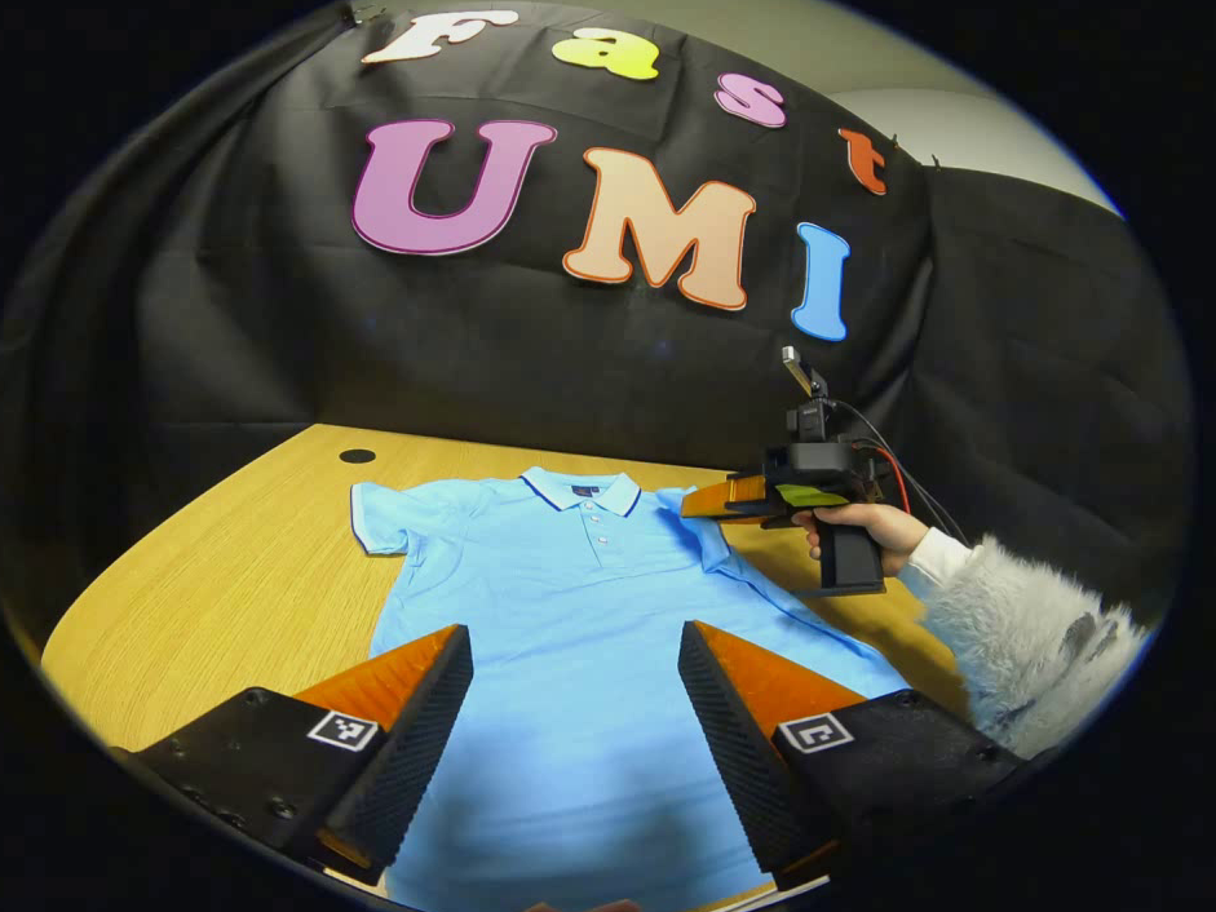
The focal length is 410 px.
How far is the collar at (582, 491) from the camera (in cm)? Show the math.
Physical size ~ 13.4 cm
Endpoints: (532, 488), (639, 496)
Size in the image = sqrt((639 - 532)**2 + (496 - 488)**2) = 107 px
Depth = focal length * physical size / size in the image = 410 * 13.4 / 107 = 51.3 cm
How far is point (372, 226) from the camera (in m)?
0.468
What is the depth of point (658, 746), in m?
0.168
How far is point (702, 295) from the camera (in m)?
0.607
